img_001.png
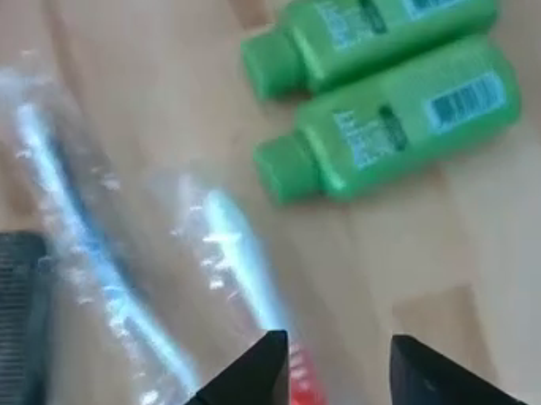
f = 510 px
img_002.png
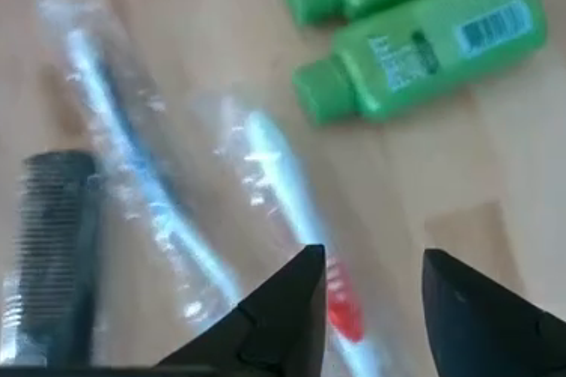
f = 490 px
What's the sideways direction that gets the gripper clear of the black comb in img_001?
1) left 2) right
2) right

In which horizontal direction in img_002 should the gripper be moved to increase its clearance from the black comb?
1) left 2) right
2) right

